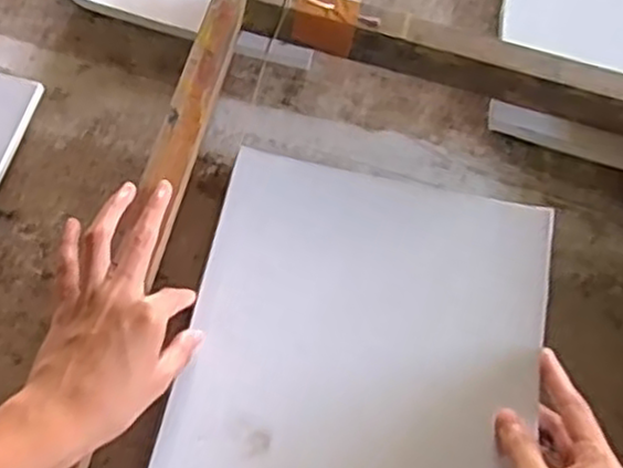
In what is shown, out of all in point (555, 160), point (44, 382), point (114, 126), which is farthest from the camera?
point (555, 160)

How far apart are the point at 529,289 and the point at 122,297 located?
26.4 cm

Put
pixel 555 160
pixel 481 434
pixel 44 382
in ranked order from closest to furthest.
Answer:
pixel 44 382 < pixel 481 434 < pixel 555 160

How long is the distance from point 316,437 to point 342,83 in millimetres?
280

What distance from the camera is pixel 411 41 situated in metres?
0.593

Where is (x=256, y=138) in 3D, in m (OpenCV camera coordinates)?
(-0.045, -0.074, 0.584)

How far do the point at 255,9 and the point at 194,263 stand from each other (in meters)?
0.218

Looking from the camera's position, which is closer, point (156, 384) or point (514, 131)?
point (156, 384)

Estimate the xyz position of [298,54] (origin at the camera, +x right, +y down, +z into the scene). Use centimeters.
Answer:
(-1.3, -14.9, 62.3)

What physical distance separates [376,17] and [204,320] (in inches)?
10.62

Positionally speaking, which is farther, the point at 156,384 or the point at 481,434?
the point at 481,434

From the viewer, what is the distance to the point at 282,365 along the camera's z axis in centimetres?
50.0

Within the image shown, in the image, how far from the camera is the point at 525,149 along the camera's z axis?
0.629m

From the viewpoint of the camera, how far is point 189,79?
53.9 centimetres

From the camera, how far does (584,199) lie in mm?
616

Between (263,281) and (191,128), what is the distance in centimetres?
11.5

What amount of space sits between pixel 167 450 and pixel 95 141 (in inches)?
9.09

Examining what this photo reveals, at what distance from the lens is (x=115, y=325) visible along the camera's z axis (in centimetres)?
42.3

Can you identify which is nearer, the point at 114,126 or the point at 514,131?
the point at 114,126

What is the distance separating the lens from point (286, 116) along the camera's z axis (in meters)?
0.599

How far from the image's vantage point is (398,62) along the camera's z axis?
2.009 feet

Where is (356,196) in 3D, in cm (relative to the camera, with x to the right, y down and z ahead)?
(2.8, -2.9, 55.2)

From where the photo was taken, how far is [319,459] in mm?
480
